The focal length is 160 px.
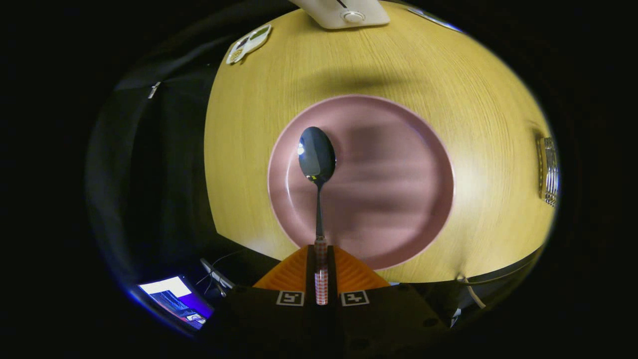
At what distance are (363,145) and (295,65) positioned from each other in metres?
0.20

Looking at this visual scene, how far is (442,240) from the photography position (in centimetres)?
14.3

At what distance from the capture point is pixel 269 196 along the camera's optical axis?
206 mm

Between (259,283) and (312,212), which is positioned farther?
(312,212)

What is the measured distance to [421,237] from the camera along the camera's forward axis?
13.5 centimetres

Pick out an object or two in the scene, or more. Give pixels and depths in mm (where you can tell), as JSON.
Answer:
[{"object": "lit screen", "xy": [174, 299]}, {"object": "round wooden table", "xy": [248, 139], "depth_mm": 256}, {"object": "spoon", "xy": [317, 164]}, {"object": "small flat card", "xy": [248, 43]}, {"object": "wire cutlery holder", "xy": [549, 172]}, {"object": "pink plate", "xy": [399, 219], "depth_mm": 157}]

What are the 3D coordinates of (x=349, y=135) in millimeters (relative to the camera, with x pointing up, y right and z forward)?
(62, 28, 167)

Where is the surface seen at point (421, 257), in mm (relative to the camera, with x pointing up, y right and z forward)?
(-102, 122, 157)

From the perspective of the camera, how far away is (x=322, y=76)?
0.577ft

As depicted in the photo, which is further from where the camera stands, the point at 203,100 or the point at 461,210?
the point at 203,100

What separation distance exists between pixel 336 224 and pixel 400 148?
12.5cm

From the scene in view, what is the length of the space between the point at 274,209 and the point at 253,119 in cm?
18.2

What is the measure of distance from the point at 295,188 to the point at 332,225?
2.78 inches

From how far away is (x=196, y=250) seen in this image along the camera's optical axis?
0.63 m

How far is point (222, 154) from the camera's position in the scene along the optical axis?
1.003 ft

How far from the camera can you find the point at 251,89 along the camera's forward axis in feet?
0.79

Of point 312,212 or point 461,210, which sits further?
point 312,212

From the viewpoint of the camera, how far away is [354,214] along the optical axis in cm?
18.3
